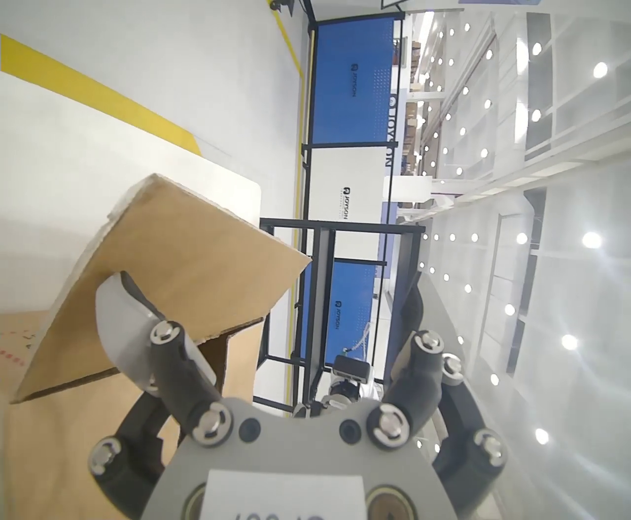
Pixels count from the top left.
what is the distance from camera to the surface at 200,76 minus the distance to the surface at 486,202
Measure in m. Looks like -3.65 meters.
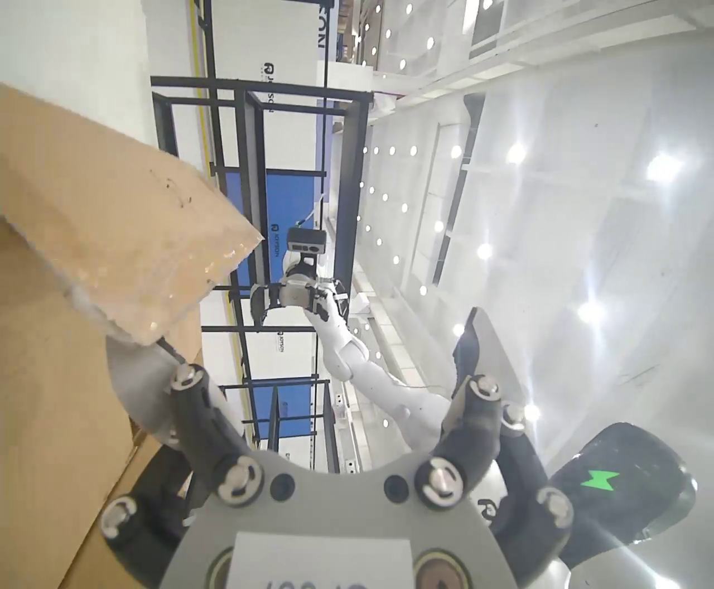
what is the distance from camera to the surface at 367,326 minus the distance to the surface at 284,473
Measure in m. Looks like 6.66 meters.
